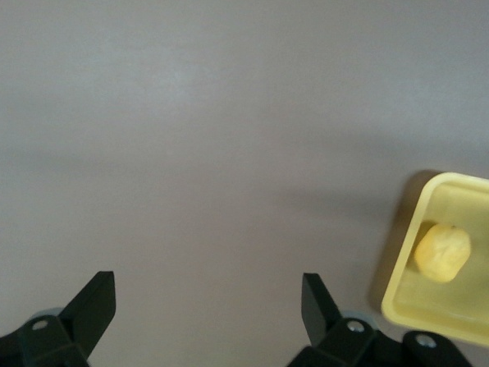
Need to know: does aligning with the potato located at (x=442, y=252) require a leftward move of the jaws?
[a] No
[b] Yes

a

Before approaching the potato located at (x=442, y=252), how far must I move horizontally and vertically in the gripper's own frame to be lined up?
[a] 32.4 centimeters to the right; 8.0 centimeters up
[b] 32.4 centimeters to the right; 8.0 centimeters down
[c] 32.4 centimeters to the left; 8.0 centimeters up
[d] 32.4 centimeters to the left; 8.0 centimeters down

b

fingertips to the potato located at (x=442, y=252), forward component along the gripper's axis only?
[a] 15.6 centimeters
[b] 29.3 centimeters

b

